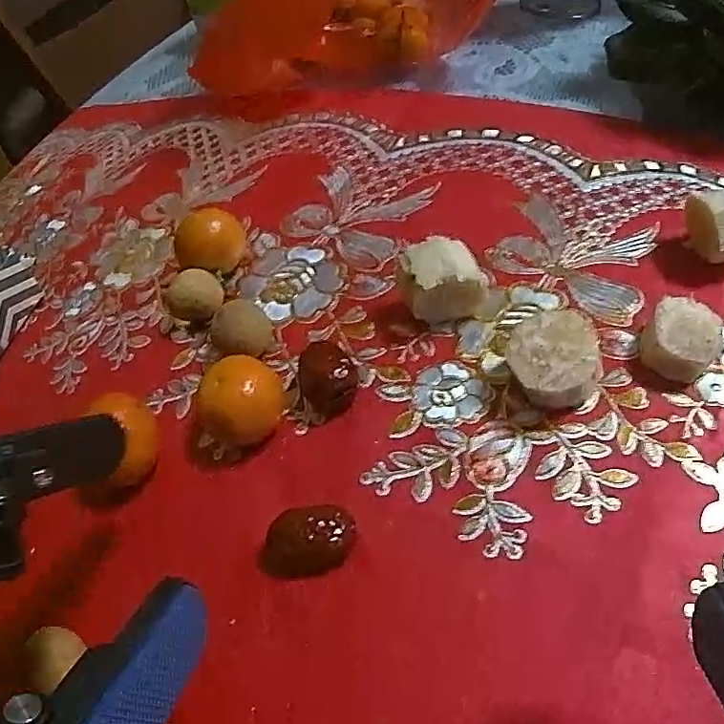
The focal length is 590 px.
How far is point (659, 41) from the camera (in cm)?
29.6
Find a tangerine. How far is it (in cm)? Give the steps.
Location: (238, 404)
Opposite edges: (224, 442), (256, 358)
Size in pixels = sqrt((256 - 224)**2 + (442 - 358)**2) = 90 px
Real size ~ 3.1 cm
Distance from the camera = focal length * real size / size in pixels = 590 * 3.1 / 90 = 20.3 cm
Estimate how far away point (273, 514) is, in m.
0.19
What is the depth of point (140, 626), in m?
0.09
